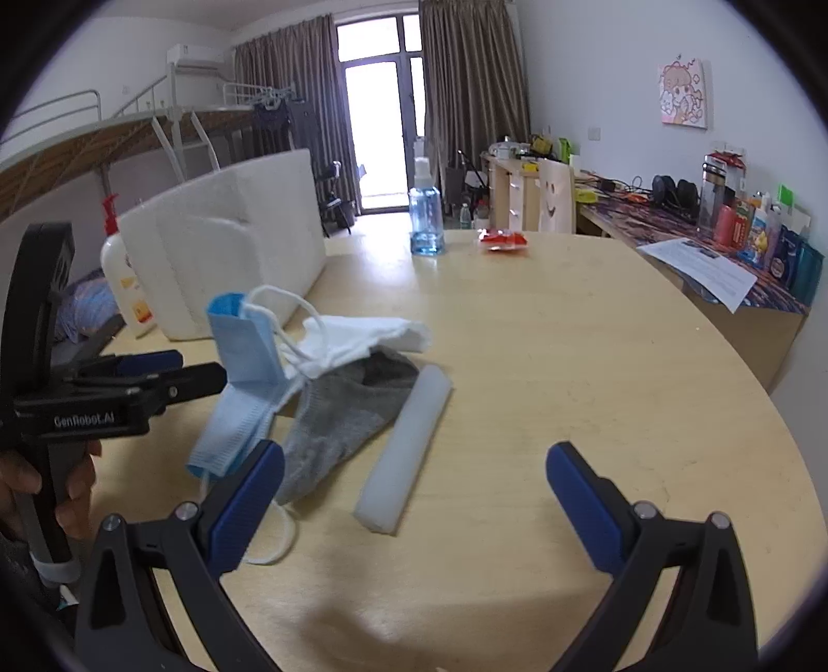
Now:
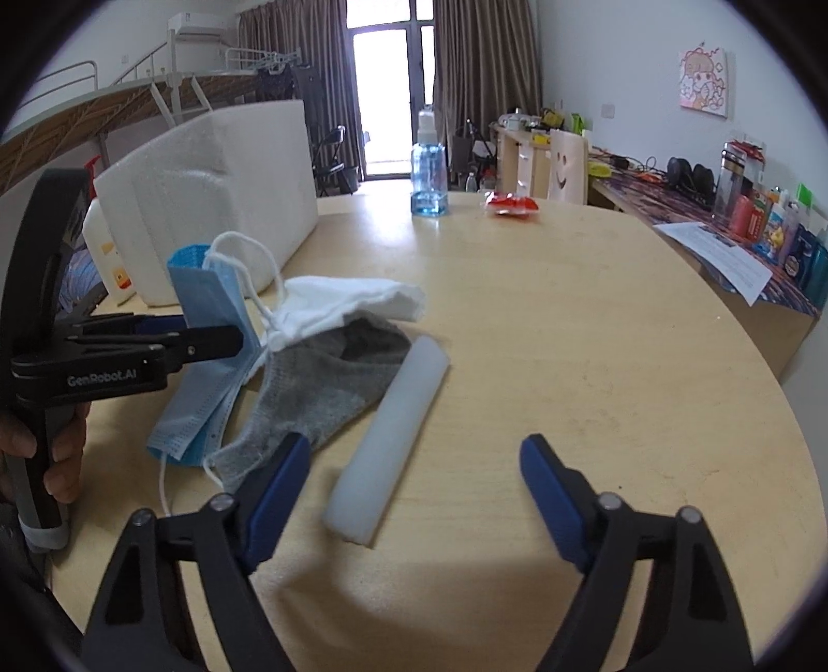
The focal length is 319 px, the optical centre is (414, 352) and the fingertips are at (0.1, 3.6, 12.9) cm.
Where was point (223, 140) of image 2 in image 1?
[245, 192]
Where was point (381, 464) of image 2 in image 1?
[400, 468]
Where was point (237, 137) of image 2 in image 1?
[258, 189]
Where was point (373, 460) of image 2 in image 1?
[394, 465]
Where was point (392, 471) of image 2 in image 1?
[410, 473]
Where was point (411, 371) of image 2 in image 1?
[421, 394]
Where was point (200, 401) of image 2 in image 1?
[236, 425]
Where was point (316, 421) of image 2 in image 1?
[344, 436]
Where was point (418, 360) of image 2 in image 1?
[426, 384]
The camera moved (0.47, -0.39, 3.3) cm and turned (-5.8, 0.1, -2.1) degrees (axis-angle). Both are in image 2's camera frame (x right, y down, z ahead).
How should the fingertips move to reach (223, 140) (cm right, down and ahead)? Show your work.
Same point in image 1: (245, 192)
Lens distortion: too large to triangulate
Depth: about 15.3 cm
Right of the camera: about -13.3 cm
Down from the camera: about -14.7 cm
From the fingertips = (right, down, depth) - fingertips = (-13.3, -14.7, 15.3) - (0.1, 3.6, 12.9) = (-13.4, -18.3, 2.4) cm
Would closing now pinch that exact spot? no
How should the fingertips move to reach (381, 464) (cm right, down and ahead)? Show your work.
Same point in image 1: (400, 468)
Lens distortion: small
Corrected for the turn = (400, 468) rotated by (5.8, -0.1, 2.1) degrees = (396, 432)
Disparity in y = 432 - 464 = -32 px
Pixels from centre = 432 - 352 = 80 px
Depth = (focal length * move down - pixels from centre * move ahead) / disparity = (319 * (-0.39) - 80 * 3.3) / (-32) = (-124.41 - 264) / (-32) = -388.41 / (-32) = 12.1 cm
Right of the camera: about -1.3 cm
Down from the camera: about 4.5 cm
From the fingertips = (right, down, depth) - fingertips = (-1.3, 4.5, 12.1) - (0.1, 3.6, 12.9) = (-1.4, 0.9, -0.8) cm
Would closing now pinch that exact spot? yes
